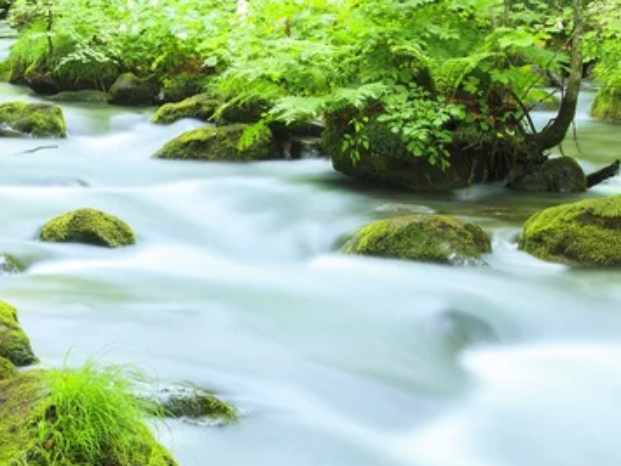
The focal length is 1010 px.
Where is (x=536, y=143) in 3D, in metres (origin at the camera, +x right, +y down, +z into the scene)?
(2.10, -0.83, 9.57)

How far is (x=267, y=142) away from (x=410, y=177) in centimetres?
191

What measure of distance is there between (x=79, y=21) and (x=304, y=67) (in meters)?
6.32

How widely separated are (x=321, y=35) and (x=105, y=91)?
19.7 ft

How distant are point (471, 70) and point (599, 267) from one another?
2.57 metres

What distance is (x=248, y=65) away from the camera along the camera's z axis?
30.5ft

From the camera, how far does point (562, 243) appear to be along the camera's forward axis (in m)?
7.50

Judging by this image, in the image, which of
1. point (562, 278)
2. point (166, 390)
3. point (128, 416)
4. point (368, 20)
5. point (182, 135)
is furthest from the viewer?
point (182, 135)

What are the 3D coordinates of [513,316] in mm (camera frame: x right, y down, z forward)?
(1279, 529, 6471)

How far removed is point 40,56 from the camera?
48.2ft

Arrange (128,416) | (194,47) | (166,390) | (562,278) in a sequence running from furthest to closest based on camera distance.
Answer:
1. (194,47)
2. (562,278)
3. (166,390)
4. (128,416)

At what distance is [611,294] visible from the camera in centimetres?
678

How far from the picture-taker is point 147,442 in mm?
3288

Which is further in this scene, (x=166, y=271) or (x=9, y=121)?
(x=9, y=121)

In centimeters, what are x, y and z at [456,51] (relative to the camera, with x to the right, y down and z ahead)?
(128, -161, 903)

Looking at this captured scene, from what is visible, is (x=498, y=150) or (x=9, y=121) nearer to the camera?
(x=498, y=150)

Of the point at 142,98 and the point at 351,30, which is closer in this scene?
the point at 351,30

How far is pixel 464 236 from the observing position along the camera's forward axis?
7.44 m

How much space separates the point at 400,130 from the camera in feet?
29.4

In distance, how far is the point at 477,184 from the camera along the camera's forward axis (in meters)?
9.61

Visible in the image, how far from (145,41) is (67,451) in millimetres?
11494

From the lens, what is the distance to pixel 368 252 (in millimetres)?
7603

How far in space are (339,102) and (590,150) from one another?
4.04 m
